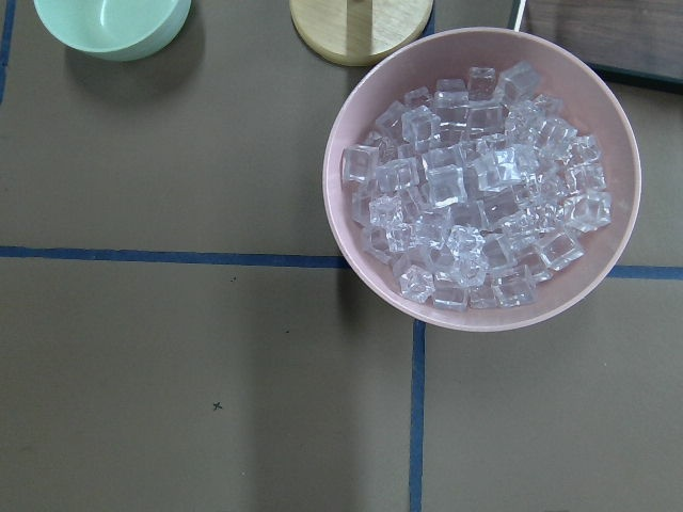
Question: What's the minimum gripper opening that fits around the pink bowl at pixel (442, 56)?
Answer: 20.5 cm

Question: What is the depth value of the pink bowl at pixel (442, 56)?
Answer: 35.0 cm

